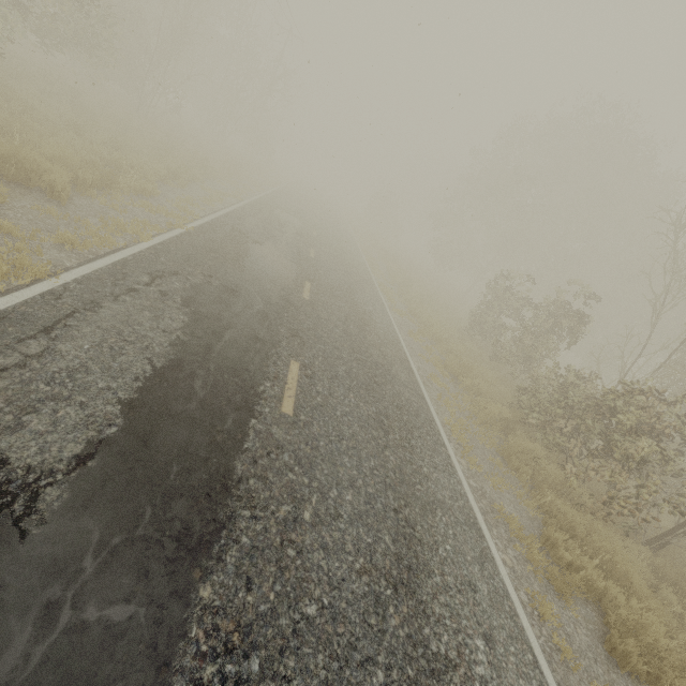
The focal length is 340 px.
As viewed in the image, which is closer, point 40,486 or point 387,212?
point 40,486

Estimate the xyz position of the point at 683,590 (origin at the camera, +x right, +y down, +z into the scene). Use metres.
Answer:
(7.08, 5.14, 7.13)

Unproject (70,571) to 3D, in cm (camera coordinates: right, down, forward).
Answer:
(-187, 157, 236)

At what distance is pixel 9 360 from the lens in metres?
3.45

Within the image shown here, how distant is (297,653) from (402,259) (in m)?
32.9

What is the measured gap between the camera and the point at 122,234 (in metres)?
7.25

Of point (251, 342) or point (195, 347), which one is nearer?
point (195, 347)

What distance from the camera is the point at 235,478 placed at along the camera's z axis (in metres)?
3.63

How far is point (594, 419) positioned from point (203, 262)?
34.0 feet

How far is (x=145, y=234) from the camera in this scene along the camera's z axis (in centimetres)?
790

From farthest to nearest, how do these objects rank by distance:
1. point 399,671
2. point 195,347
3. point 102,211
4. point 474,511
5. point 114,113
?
point 114,113 > point 102,211 > point 474,511 > point 195,347 > point 399,671

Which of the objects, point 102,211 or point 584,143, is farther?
point 584,143

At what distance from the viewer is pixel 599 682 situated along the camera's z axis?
4395 mm

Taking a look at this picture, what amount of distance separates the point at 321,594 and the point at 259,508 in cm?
96

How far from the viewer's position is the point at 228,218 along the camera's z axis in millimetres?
12328

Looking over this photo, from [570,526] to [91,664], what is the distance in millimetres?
7855

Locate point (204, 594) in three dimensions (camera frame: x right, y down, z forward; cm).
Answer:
(-107, 194, 265)

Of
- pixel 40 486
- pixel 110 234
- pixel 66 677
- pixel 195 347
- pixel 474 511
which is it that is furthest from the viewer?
pixel 110 234

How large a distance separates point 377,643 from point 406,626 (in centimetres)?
43

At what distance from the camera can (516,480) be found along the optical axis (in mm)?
7852

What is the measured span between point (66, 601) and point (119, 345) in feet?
9.52

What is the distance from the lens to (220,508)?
3277mm
